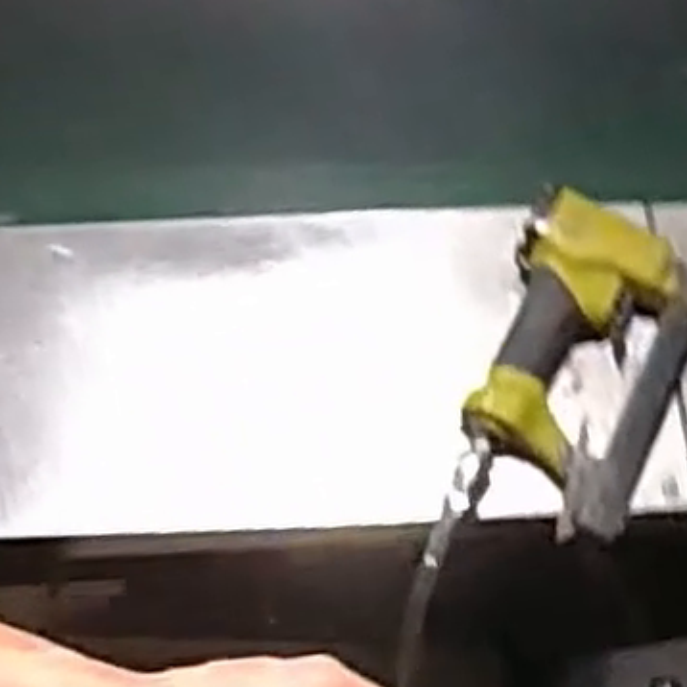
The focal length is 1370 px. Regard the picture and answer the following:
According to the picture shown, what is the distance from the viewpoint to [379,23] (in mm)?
1187

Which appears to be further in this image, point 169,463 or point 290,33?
point 290,33

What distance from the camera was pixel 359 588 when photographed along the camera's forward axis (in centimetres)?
88.7

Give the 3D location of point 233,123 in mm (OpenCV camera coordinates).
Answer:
(-99, -197, 1233)

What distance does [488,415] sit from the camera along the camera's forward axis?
0.851 meters

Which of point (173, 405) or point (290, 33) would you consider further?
point (290, 33)

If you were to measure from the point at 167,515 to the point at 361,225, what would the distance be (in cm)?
23.6

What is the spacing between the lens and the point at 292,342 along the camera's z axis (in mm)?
936

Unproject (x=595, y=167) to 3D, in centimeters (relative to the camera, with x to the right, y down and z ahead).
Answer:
(23.2, -16.1, 125.8)

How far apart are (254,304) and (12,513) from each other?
0.213 meters

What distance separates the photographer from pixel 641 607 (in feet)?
3.219

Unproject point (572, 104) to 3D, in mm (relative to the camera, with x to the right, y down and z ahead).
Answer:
(206, -215, 1233)

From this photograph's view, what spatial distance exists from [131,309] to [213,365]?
0.068 meters

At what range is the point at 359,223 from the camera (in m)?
0.940

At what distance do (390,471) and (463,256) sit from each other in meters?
0.152

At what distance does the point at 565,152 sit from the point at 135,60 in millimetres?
396

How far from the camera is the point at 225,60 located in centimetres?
119.6

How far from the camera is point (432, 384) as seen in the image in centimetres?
92.1

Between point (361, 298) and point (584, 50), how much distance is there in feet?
1.334

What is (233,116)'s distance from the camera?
1228 millimetres
